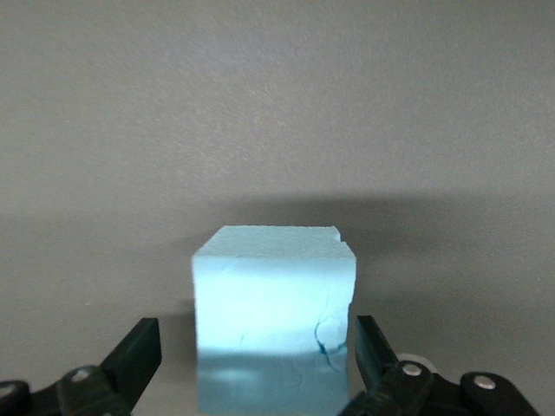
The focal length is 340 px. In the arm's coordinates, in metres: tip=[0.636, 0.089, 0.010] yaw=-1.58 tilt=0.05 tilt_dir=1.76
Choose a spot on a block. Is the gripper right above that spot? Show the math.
Block: at (274, 286)
Going straight down, the gripper lands at: (259, 338)
Gap right in the picture: about 0.011 m
Gap up in the picture: about 0.042 m
Picture right, in the arm's axes = (cos(yaw), sin(yaw)) = (cos(-1.58), sin(-1.58)) = (-0.009, -1.000)
Picture up, in the arm's axes = (-sin(yaw), cos(yaw)) = (1.000, -0.009)
Move = gap right * picture right + gap up * picture up = 0.011 * (-0.009, -1.000) + 0.042 * (1.000, -0.009) = (0.042, -0.011) m
New position = tip + move = (0.636, 0.089) + (0.042, -0.011) = (0.678, 0.078) m
Length of the move = sqrt(0.042^2 + (-0.011)^2) = 0.043 m
Lined up (within 0.02 m)? 0.043 >= 0.02, so no
